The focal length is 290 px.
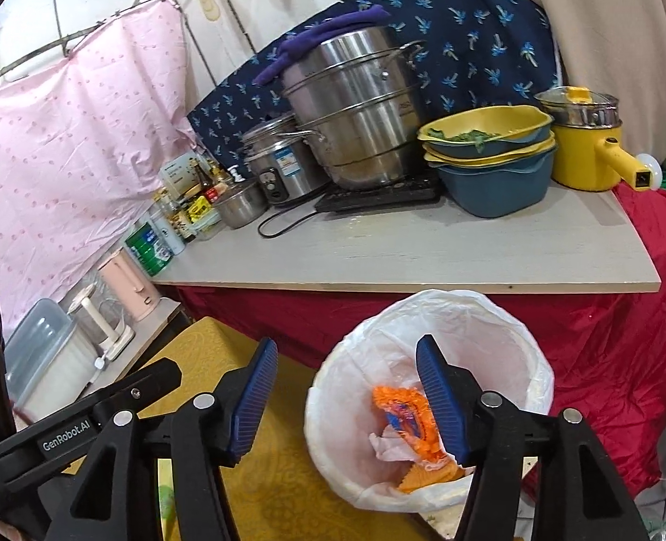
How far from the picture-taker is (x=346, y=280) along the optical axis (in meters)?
0.443

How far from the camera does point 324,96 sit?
0.465 metres

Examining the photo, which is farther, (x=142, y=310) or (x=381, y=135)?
(x=142, y=310)

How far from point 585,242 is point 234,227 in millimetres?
937

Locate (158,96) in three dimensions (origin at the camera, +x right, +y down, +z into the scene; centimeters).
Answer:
(-78.2, -76.2, 95.6)

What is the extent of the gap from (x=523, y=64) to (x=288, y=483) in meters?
0.851

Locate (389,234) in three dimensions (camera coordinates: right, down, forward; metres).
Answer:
(0.098, -0.063, 0.502)

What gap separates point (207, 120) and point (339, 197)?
35.55 inches

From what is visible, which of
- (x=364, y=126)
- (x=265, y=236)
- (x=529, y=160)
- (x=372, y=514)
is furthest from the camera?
(x=265, y=236)

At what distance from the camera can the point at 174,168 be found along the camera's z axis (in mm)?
1141

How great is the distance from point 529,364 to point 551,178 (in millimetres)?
404

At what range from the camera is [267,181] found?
0.797m

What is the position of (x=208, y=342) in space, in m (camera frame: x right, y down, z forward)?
(-0.241, 0.138, 0.520)

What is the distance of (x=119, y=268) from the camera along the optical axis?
2.557ft

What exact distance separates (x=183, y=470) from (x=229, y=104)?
124.5cm

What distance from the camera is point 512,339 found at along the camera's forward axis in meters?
0.263

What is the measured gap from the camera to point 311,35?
1.242 ft

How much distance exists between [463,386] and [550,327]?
0.499 m

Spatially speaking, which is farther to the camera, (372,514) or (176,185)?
(176,185)

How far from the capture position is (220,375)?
0.431m

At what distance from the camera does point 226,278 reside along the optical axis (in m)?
0.642

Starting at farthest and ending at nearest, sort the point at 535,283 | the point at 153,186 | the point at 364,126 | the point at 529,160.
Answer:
the point at 153,186 > the point at 364,126 > the point at 529,160 > the point at 535,283

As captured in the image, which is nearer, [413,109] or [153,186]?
[413,109]
